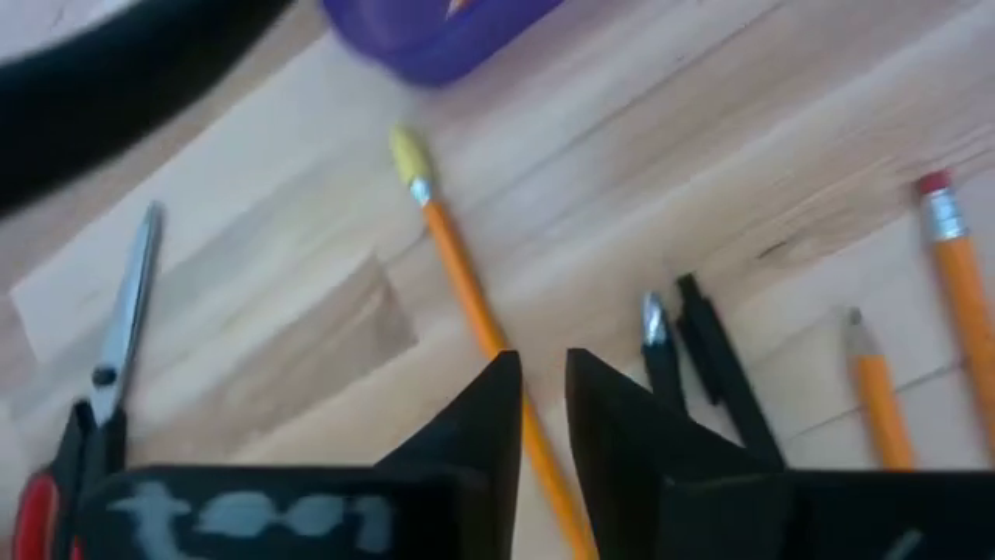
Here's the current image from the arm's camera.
In the wrist view, the vertical jog that puts the tool tip in line with the orange pencil at (949, 231) is 0.020 metres up.
Projected onto the approach axis, the distance from the fingertips to the orange pencil at (949, 231) comes to 0.048 metres.
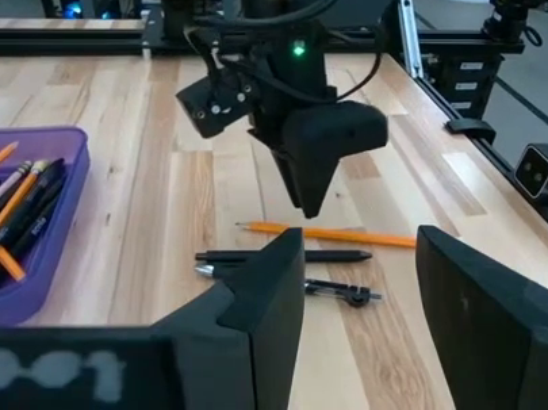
In the wrist view, the vertical jog that puts the tool tip in line with the black pen at (324, 255) is 0.135 metres down.
Projected onto the approach axis, the distance from the fingertips to the black pen at (324, 255) comes to 0.223 metres.
